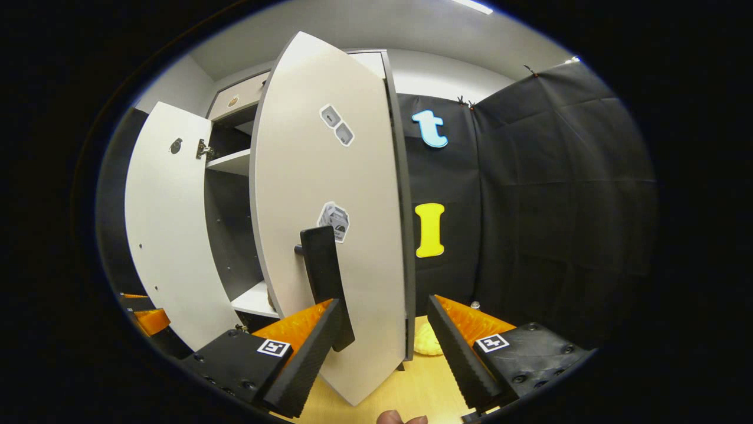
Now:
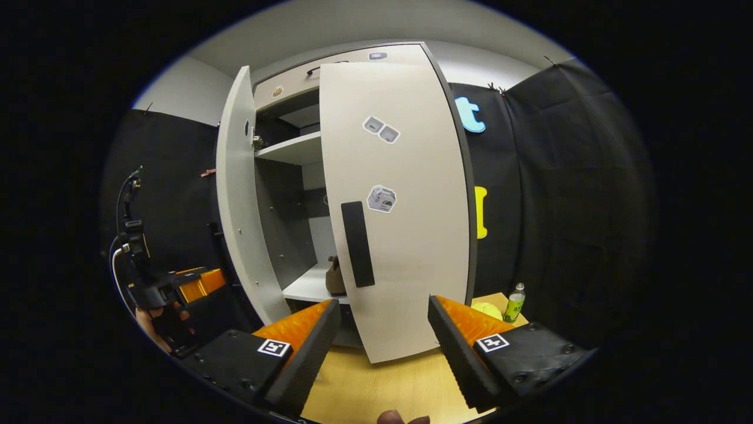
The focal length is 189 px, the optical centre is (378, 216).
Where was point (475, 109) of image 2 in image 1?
[439, 123]
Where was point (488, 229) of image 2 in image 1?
[444, 246]
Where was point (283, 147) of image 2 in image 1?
[234, 158]
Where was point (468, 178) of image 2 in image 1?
[404, 197]
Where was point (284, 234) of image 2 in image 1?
[230, 247]
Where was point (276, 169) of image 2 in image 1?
[227, 181]
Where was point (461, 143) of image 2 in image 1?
[399, 160]
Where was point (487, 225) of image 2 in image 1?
[444, 242]
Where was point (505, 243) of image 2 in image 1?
[463, 260]
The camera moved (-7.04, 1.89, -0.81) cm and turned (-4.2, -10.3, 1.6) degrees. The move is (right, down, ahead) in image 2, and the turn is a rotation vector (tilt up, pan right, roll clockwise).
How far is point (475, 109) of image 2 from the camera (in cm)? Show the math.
Same point in image 1: (439, 123)
Lens distortion: too large to triangulate
Depth by eye ≈ 86.5 cm
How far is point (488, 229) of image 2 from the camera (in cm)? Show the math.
Same point in image 1: (444, 246)
Lens distortion: too large to triangulate
Depth by eye ≈ 95.7 cm
